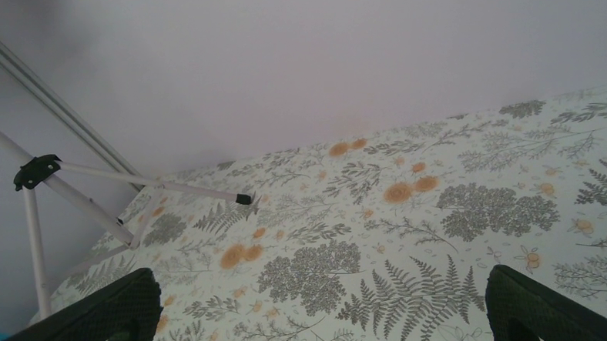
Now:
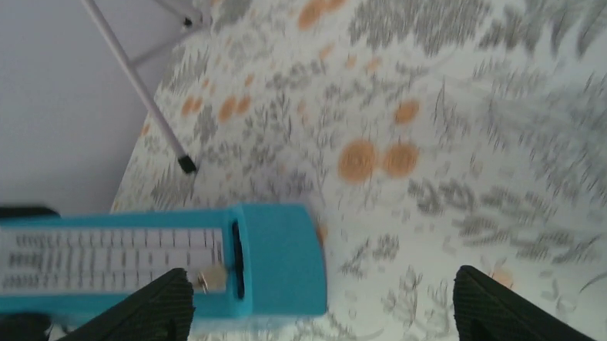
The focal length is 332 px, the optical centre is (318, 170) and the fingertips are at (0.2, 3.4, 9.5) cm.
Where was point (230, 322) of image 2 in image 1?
out of view
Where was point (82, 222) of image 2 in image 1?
out of view
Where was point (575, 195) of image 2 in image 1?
out of view
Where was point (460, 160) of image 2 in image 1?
out of view
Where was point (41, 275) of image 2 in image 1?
out of view
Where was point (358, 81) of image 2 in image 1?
[260, 325]
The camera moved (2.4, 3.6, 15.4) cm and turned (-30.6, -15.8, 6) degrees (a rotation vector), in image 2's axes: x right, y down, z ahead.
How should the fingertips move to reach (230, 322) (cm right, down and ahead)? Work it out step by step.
Same point in image 1: out of view, so can't triangulate
Depth ≈ 23.4 cm
Right of the camera = (x - centre x) * depth / focal length = (230 - 318) * 23.4 / 332 = -6.2 cm
Down from the camera = (y - centre y) * depth / focal length = (322 - 170) * 23.4 / 332 = 10.7 cm
From the fingertips = (right, down, depth) - fingertips = (-6.2, 10.7, 23.4) - (0.2, 3.4, 9.5) = (-6.4, 7.3, 13.9) cm
Between the fingers? no
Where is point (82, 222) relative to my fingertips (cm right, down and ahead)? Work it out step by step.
Same point in image 1: out of view, so can't triangulate
Depth ≈ 21.0 cm
Right of the camera ≈ -15.2 cm
Down from the camera ≈ 3.3 cm
From the fingertips = (right, down, depth) - fingertips = (-15.2, 3.3, 21.0) - (0.2, 3.4, 9.5) = (-15.4, -0.1, 11.5) cm
Between the fingers? no
